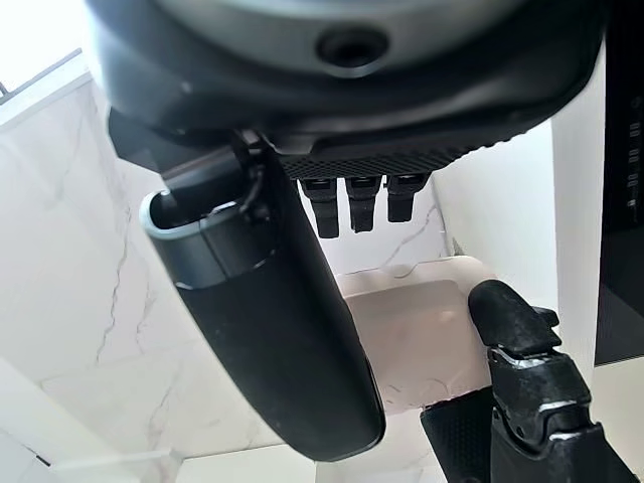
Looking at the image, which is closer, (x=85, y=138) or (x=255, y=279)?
(x=255, y=279)

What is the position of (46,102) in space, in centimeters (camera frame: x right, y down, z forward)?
(-64.8, -35.2, 70.1)

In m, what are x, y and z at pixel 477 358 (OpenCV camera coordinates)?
(0.073, 0.050, 0.143)

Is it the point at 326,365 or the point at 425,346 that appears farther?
the point at 425,346

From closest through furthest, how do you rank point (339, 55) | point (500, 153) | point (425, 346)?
point (339, 55), point (425, 346), point (500, 153)

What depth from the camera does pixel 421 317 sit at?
13.5cm

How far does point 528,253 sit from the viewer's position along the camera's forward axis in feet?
1.139

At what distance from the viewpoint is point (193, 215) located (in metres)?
0.063

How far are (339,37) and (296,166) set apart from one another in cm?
3.7

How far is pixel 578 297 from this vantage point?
32.1 cm

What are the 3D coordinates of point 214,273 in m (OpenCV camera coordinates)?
(-0.023, 0.005, 0.064)

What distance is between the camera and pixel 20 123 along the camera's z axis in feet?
2.379

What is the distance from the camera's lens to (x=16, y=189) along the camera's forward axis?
81.1cm

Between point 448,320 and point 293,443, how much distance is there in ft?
0.272

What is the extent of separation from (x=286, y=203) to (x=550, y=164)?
0.938 feet

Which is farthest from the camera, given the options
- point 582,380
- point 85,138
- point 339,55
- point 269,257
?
point 85,138

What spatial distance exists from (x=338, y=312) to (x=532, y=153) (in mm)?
294

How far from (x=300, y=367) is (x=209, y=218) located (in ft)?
0.138

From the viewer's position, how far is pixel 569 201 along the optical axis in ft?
0.886

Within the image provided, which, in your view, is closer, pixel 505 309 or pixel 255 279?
pixel 255 279

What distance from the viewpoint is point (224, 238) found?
2.41 inches

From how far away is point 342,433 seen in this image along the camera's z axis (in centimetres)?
9.6

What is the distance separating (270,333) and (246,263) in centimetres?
1.8
